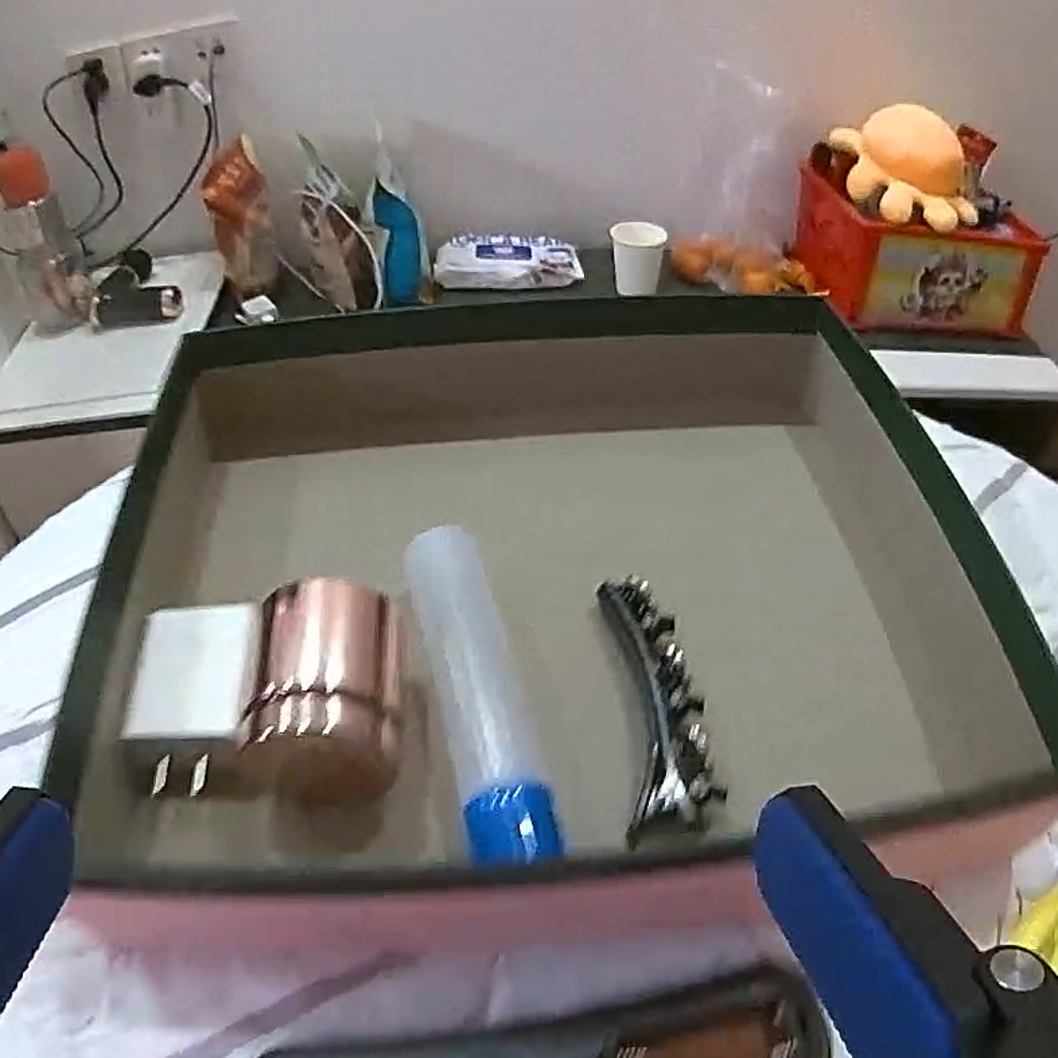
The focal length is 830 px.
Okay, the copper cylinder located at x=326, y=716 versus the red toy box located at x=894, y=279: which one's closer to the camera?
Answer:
The copper cylinder is nearer the lens.
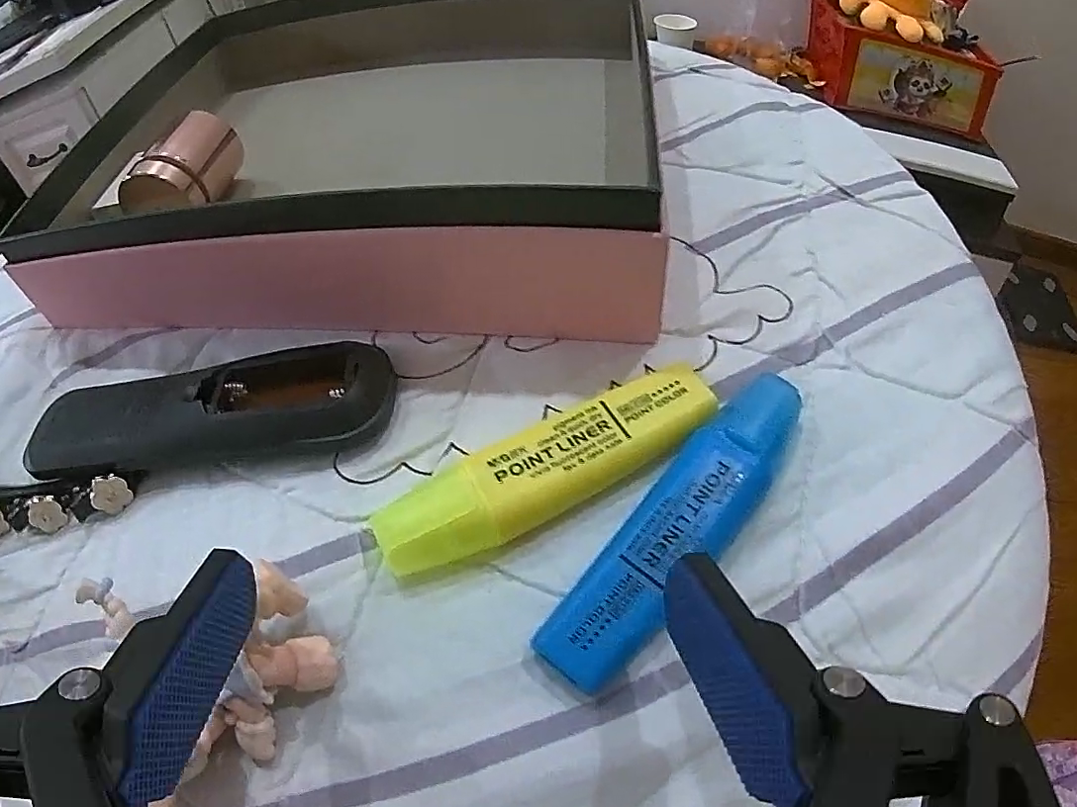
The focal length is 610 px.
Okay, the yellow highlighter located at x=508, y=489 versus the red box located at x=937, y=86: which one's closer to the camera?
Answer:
The yellow highlighter is nearer the lens.
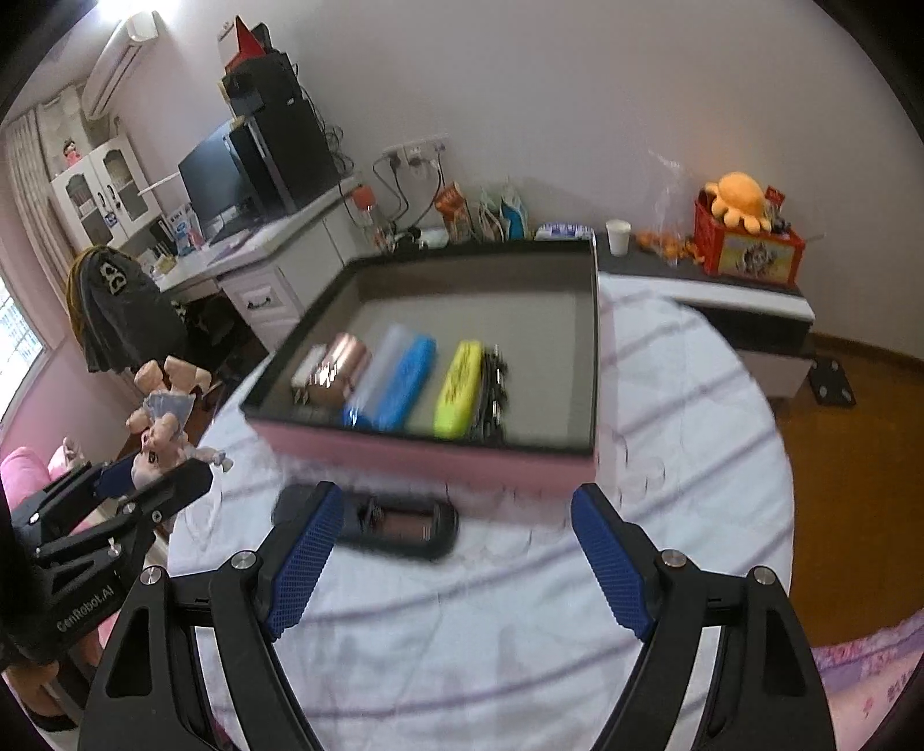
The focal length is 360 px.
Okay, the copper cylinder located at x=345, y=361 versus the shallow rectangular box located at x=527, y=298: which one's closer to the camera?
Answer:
The copper cylinder is nearer the lens.
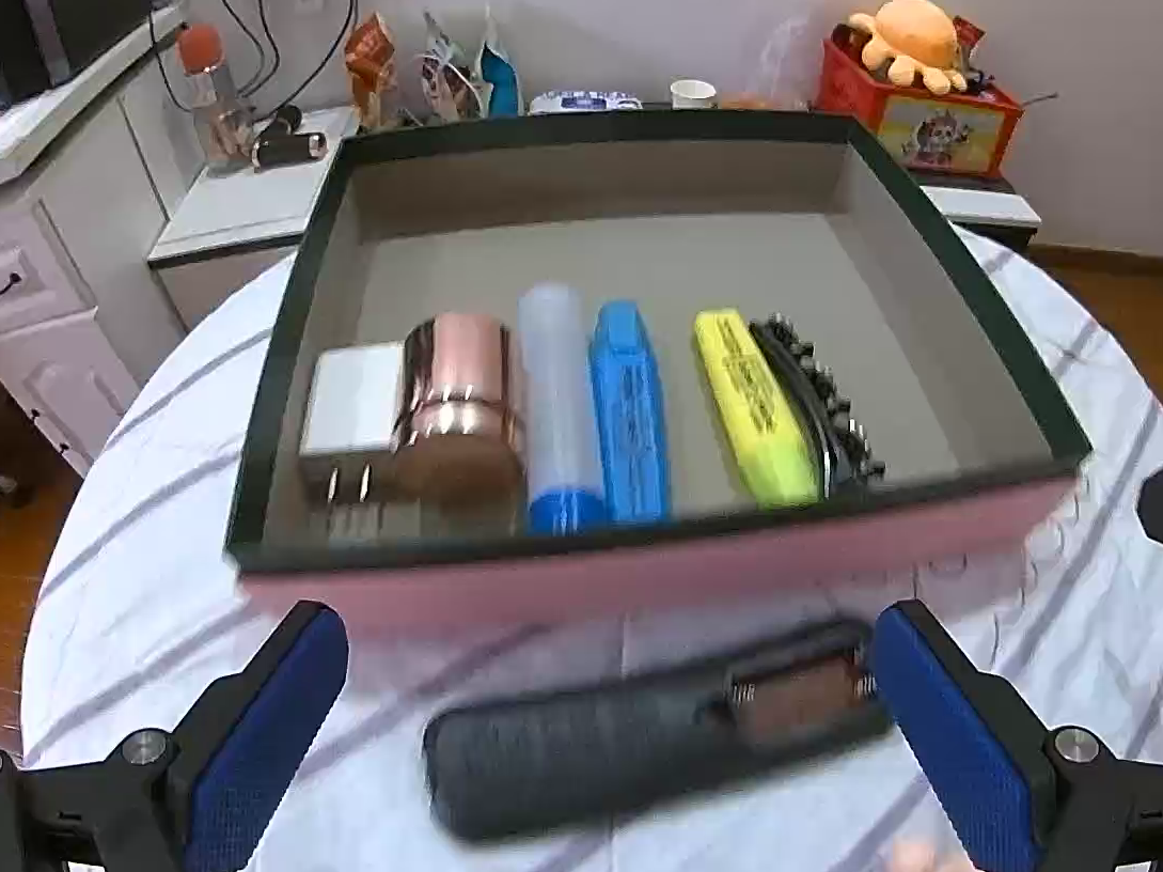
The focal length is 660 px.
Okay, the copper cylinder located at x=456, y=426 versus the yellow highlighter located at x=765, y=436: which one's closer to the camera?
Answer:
The copper cylinder is nearer the lens.
